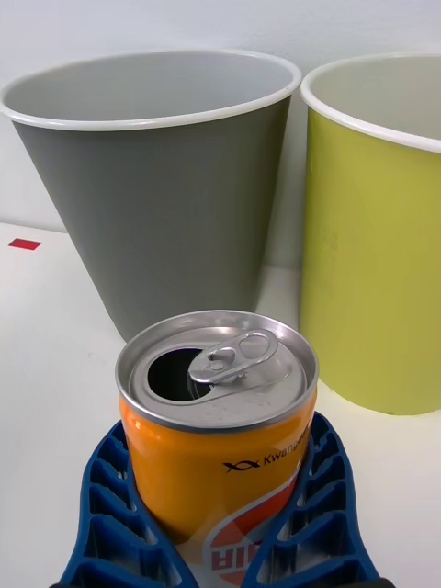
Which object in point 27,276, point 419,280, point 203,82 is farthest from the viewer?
point 27,276

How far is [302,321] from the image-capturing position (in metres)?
0.341

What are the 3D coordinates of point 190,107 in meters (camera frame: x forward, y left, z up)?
(0.345, 0.025, 0.183)

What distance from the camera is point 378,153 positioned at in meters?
0.165

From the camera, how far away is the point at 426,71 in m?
0.276

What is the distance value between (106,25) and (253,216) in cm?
24.5

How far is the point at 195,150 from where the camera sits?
195 millimetres

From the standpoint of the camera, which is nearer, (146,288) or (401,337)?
(401,337)

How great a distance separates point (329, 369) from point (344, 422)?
4.4 cm

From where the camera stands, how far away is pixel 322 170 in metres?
0.210

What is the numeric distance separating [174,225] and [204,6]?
0.211 metres

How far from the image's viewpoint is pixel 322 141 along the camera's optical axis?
0.200 meters

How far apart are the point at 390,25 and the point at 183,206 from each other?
0.727 feet

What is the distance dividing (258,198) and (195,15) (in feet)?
0.617

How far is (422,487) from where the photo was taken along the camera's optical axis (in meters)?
0.259

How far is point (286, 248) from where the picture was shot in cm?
44.1

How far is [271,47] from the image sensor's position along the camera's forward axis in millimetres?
306

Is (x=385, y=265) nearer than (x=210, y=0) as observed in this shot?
Yes

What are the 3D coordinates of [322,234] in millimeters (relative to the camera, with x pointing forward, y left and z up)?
(237, -70, 41)

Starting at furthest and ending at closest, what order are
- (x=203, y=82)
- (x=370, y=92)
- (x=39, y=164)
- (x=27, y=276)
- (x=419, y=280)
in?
(x=27, y=276) → (x=203, y=82) → (x=370, y=92) → (x=39, y=164) → (x=419, y=280)

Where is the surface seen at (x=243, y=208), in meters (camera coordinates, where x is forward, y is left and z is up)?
(0.247, -0.019, 0.061)

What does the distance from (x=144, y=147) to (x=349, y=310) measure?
6.52 inches
